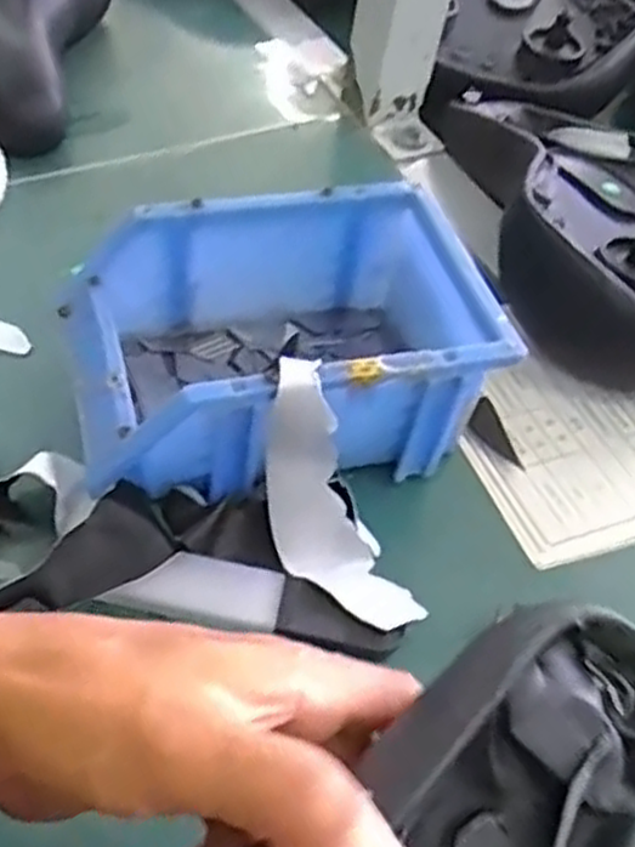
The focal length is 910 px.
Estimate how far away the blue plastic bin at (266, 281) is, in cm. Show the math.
Edge pixels: (74, 394), (527, 350)
Actual span: about 20.3 cm
Apparent span = sqrt((527 - 74)^2 + (394 - 350)^2) = 455 px
Distance = focal length * actual span / apparent span = 910 * 20.3 / 455 = 40.6 cm
